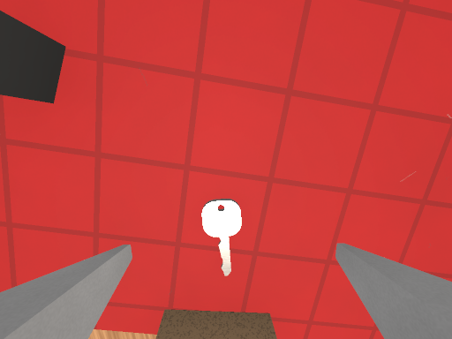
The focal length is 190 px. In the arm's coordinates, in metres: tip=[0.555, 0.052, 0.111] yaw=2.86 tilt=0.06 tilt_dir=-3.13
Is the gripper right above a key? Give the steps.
Key: at (222, 225)
Where the gripper would land: (230, 230)
Gap right in the image ≈ -0.004 m
Gap up in the image ≈ 0.004 m
Image right, in the arm's axes = (cos(yaw), sin(yaw)) = (cos(2.86), sin(2.86)) = (-0.961, 0.278)
Image up, in the arm's axes = (-sin(yaw), cos(yaw)) = (-0.278, -0.961)
Move = gap right * image right + gap up * image up = -0.004 * (-0.961, 0.278) + 0.004 * (-0.278, -0.961) = (0.003, -0.005) m
Goal = tip + move = (0.555, 0.052) + (0.003, -0.005) = (0.558, 0.047) m
Length of the move = sqrt(0.003^2 + (-0.005)^2) = 0.006 m
Lined up (within 0.02 m)? 0.006 < 0.02, so yes
